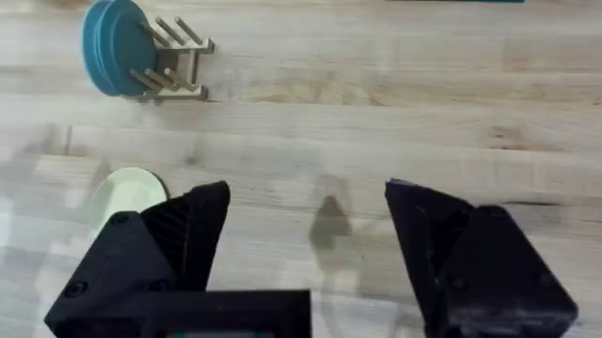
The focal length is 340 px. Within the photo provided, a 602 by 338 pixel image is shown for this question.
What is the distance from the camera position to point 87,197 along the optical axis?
48.1 cm

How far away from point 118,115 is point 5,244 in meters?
0.248

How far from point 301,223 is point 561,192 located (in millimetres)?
286

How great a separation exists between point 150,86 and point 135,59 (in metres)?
0.039

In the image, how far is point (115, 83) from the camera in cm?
40.2

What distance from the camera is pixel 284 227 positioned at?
420mm

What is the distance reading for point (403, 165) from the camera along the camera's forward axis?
15.92 inches

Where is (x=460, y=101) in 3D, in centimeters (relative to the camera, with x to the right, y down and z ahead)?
(18.2, -7.3, 40.4)

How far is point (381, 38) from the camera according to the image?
17.14 inches

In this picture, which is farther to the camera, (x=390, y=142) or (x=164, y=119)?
(x=164, y=119)

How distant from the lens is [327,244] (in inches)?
16.01

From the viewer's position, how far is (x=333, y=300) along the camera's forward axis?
0.395 meters

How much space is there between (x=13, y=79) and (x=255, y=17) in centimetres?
40.3

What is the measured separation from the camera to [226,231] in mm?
433

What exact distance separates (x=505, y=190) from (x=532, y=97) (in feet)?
0.366

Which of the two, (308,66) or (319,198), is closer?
(319,198)

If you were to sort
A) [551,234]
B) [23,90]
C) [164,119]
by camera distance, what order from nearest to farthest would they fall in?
[551,234] → [164,119] → [23,90]

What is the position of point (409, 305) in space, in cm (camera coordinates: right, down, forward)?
(11.5, 15.7, 37.9)

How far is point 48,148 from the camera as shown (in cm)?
50.7

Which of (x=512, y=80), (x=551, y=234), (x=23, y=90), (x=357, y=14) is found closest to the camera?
(x=551, y=234)

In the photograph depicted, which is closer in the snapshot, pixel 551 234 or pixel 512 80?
pixel 551 234

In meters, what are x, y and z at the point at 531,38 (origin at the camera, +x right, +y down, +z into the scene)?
(0.264, -0.146, 0.400)

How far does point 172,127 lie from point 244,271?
0.218 meters
